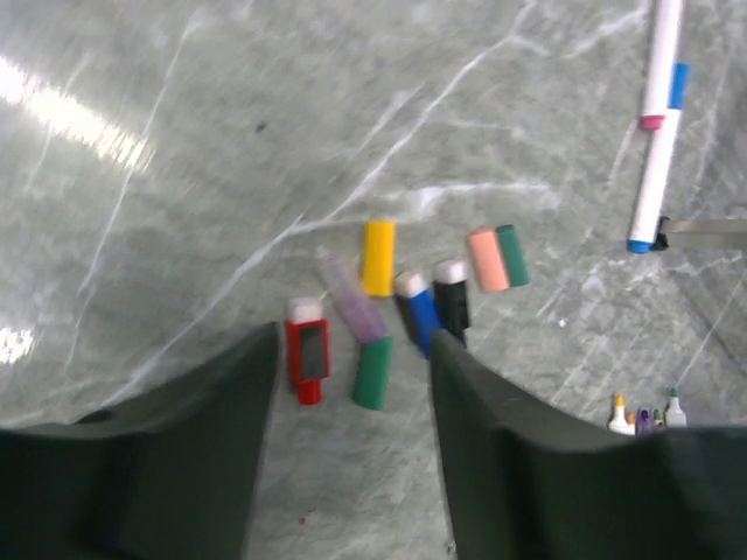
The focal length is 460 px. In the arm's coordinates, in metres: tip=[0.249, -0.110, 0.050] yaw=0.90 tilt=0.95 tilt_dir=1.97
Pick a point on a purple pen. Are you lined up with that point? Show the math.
Purple pen: at (364, 320)
Spot straight below the gripper: (316, 324)
Error right in the picture: about 0.024 m
Error up in the picture: about -0.001 m
Picture right, in the arm's axes = (cos(yaw), sin(yaw)) = (cos(0.90), sin(0.90)) = (0.622, 0.783)
Picture up, in the arm's axes = (-sin(yaw), cos(yaw)) = (-0.783, 0.622)
Move = error right * picture right + error up * picture up = 0.024 * (0.622, 0.783) + (-0.001) * (-0.783, 0.622) = (0.016, 0.018) m
Target = tip + move = (0.249, -0.110) + (0.016, 0.018) = (0.265, -0.092) m
Length of the move = sqrt(0.016^2 + 0.018^2) = 0.024 m
Lined up (within 0.02 m)? 0.024 >= 0.02, so no
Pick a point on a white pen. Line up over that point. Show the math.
White pen: at (644, 226)
Spot straight below the gripper: (316, 324)
Error right in the picture: about 0.223 m
Error up in the picture: about 0.042 m
Picture right, in the arm's axes = (cos(yaw), sin(yaw)) = (cos(0.90), sin(0.90)) = (0.622, 0.783)
Picture up, in the arm's axes = (-sin(yaw), cos(yaw)) = (-0.783, 0.622)
Move = error right * picture right + error up * picture up = 0.223 * (0.622, 0.783) + 0.042 * (-0.783, 0.622) = (0.106, 0.201) m
Target = tip + move = (0.249, -0.110) + (0.106, 0.201) = (0.355, 0.091) m
Length of the move = sqrt(0.106^2 + 0.201^2) = 0.227 m
Lined up to begin with (within 0.02 m)? 0.227 >= 0.02, so no
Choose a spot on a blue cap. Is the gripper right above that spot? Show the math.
Blue cap: at (681, 76)
Spot straight below the gripper: (316, 324)
Error right in the picture: about 0.246 m
Error up in the picture: about 0.137 m
Picture right, in the arm's axes = (cos(yaw), sin(yaw)) = (cos(0.90), sin(0.90)) = (0.622, 0.783)
Picture up, in the arm's axes = (-sin(yaw), cos(yaw)) = (-0.783, 0.622)
Move = error right * picture right + error up * picture up = 0.246 * (0.622, 0.783) + 0.137 * (-0.783, 0.622) = (0.046, 0.278) m
Target = tip + move = (0.249, -0.110) + (0.046, 0.278) = (0.295, 0.168) m
Length of the move = sqrt(0.046^2 + 0.278^2) = 0.282 m
Lined up (within 0.02 m)? 0.282 >= 0.02, so no
